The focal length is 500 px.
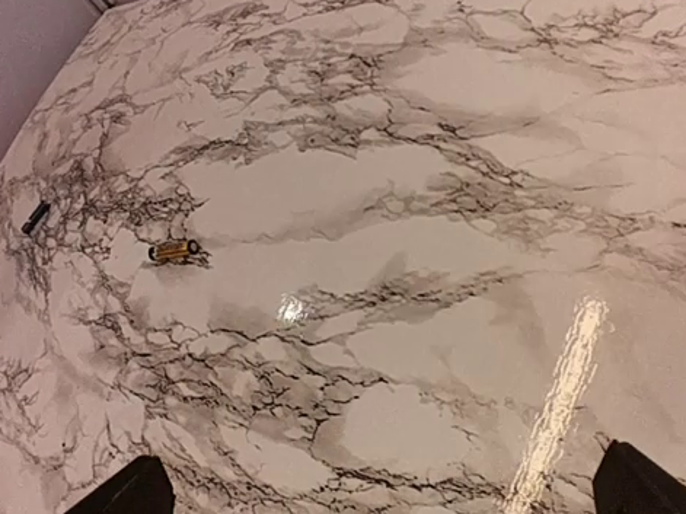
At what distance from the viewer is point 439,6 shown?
0.34 metres

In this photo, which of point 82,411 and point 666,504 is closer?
point 666,504

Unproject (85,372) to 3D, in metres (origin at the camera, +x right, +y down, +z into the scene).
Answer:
(-0.199, 0.090, 0.347)

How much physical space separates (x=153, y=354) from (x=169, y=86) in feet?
0.92

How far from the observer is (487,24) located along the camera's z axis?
31.6 cm

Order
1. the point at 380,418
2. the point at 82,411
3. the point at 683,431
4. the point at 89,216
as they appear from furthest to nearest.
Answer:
1. the point at 89,216
2. the point at 82,411
3. the point at 380,418
4. the point at 683,431

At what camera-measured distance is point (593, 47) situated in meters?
0.27

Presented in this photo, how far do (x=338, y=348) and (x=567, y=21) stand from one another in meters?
0.26

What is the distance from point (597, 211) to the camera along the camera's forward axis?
0.23m

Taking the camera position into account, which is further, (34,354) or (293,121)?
(34,354)

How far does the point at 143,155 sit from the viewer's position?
431 millimetres

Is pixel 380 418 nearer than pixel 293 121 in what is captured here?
Yes

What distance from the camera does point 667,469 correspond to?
0.17 m

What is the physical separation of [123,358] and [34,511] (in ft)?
0.52

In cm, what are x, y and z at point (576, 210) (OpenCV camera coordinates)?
(11.8, -2.3, 23.5)

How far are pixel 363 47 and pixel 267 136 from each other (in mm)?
100

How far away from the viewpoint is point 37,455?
1.107ft

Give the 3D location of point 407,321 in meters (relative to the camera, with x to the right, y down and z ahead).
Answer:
(0.032, 0.033, 0.253)

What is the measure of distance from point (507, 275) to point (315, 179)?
142mm

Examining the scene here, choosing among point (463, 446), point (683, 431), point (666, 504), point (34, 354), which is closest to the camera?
point (666, 504)

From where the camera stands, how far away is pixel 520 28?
0.30 metres

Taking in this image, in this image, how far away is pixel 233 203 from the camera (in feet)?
1.14

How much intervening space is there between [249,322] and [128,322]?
11.3 cm
